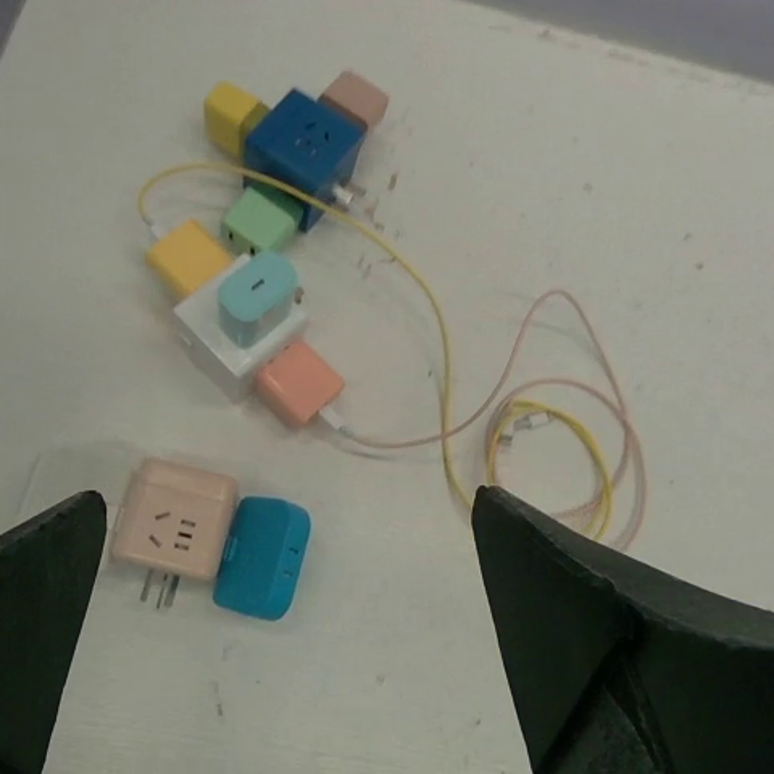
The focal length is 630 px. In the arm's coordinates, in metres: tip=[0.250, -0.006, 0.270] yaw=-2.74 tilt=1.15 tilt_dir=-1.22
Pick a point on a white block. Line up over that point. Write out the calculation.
White block: pixel (229, 363)
Spot straight below the gripper: (260, 548)
Gap right in the picture ≈ -0.021 m
Gap up in the picture ≈ 0.102 m
Picture right, in the arm's axes = (cos(yaw), sin(yaw)) = (cos(-2.74), sin(-2.74)) = (-0.920, -0.391)
Picture up, in the arm's axes = (-sin(yaw), cos(yaw)) = (0.391, -0.920)
Move = gap right · picture right + gap up · picture up = -0.021 · (-0.920, -0.391) + 0.102 · (0.391, -0.920) = (0.059, -0.086) m
Goal = tip + move = (0.250, -0.006) + (0.059, -0.086) = (0.309, -0.092) m
Length of the move = √(0.059² + (-0.086)²) = 0.104 m
Lined up before moving (within 0.02 m)? 0.104 ≥ 0.02, so no
